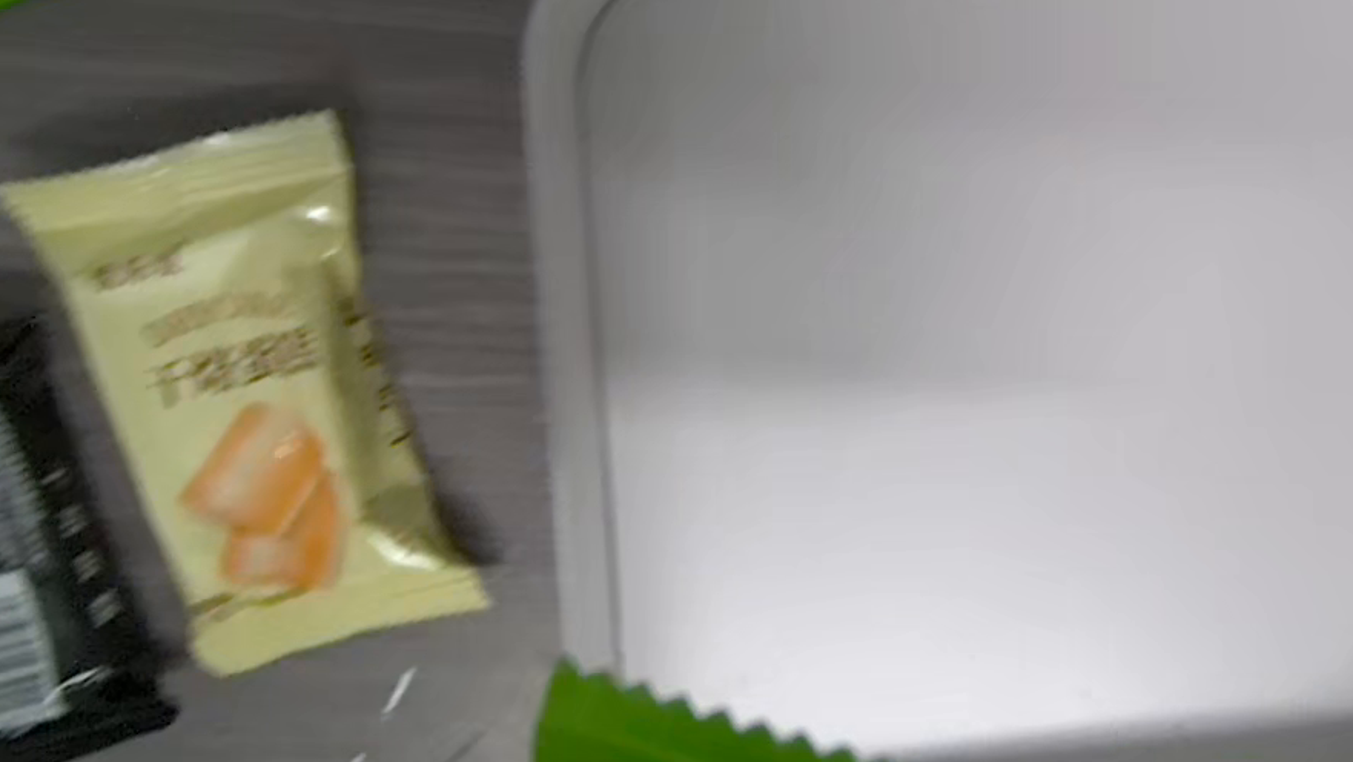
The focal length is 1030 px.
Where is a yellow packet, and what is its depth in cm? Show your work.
Pixel: (201, 251)
Endpoints: (164, 151), (317, 644)
Size in pixels = √((317 - 164)² + (644 - 151)²) = 516 px
Actual size ≈ 8.7 cm
Distance from the camera = focal length × actual size / size in pixels = 1030 × 8.7 / 516 = 17.4 cm
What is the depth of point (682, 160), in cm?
18.9
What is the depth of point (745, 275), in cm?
19.2
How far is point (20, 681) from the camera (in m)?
0.184
